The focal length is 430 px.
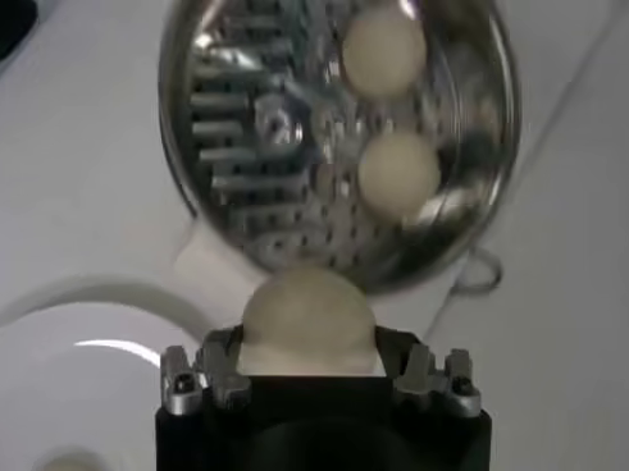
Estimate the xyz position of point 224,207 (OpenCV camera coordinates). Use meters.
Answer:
(-0.075, -0.023, 0.350)

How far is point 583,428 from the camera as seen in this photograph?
2.262 feet

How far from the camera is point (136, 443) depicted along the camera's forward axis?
0.461 m

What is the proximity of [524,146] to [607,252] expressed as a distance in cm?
22.8

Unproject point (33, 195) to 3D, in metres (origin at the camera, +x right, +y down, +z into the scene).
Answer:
(-0.294, -0.042, 0.426)

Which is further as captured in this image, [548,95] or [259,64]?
[548,95]

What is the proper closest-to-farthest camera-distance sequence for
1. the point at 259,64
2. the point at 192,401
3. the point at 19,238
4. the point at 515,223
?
1. the point at 192,401
2. the point at 259,64
3. the point at 19,238
4. the point at 515,223

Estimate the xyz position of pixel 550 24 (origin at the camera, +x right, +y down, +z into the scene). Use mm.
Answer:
(349, -313, 652)

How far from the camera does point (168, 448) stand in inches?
5.00

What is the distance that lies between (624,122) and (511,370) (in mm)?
404

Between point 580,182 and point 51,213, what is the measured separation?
72.1 centimetres

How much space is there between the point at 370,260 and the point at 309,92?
156 mm

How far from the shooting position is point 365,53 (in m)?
0.375

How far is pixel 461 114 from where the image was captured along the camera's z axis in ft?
1.288

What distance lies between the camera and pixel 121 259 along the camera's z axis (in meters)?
0.456

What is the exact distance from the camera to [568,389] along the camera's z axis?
678 millimetres

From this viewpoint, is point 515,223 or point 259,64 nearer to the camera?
point 259,64

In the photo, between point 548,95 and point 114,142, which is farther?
point 548,95

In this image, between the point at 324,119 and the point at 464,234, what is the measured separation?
0.506 ft

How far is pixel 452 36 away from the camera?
0.388m

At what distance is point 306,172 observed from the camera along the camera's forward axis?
37.6cm

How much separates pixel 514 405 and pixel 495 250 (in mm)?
234

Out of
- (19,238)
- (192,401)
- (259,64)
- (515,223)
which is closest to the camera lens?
(192,401)
